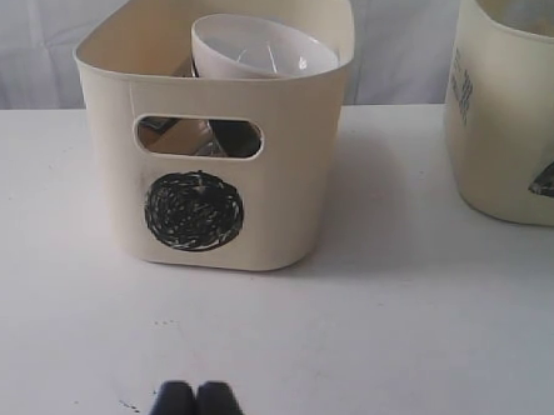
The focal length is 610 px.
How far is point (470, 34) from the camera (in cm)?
47.5
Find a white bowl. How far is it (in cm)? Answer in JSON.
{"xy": [234, 46], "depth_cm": 47.9}
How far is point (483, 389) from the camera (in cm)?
34.3
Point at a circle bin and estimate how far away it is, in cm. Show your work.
Pixel: (248, 211)
Endpoints: (91, 130), (335, 130)
Apparent size = 335 - 91 = 244 px
Actual size ≈ 15.3 cm
Depth = focal length * actual size / apparent size = 610 * 15.3 / 244 = 38.2 cm
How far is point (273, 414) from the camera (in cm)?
33.0
